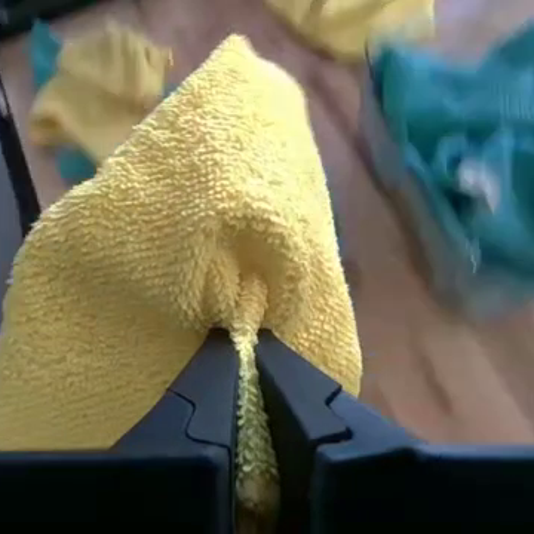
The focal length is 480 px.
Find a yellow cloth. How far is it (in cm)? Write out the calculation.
Pixel: (100, 95)
Edges: (73, 143), (132, 31)
Size in the image = √((132 − 73)² + (143 − 31)²) = 127 px
Actual size ≈ 12.9 cm
Distance from the camera = focal length × actual size / size in the image = 480 × 12.9 / 127 = 48.8 cm
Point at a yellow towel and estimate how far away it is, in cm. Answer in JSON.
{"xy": [183, 245], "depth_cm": 10.9}
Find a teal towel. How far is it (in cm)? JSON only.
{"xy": [490, 120], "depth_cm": 37.7}
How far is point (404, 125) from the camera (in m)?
0.40
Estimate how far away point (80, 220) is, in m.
0.12
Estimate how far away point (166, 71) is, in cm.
55.0
